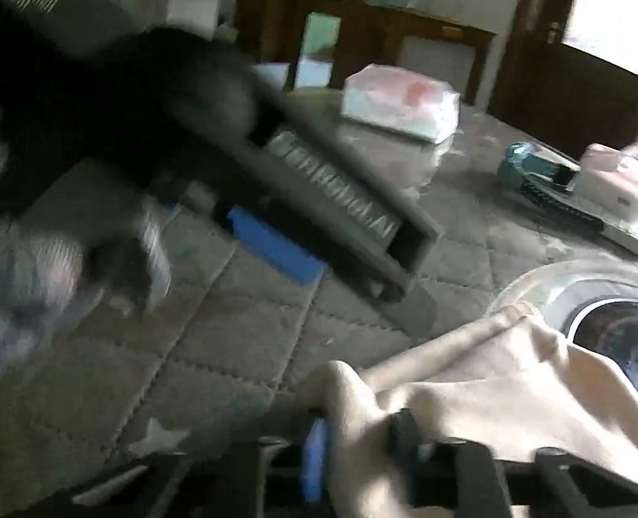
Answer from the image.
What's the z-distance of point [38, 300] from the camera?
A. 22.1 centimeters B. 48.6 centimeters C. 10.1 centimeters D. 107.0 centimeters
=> C
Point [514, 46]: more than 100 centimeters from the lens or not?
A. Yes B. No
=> A
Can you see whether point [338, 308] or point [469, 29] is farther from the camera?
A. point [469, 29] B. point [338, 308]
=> A
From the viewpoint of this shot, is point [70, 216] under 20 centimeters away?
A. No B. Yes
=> B
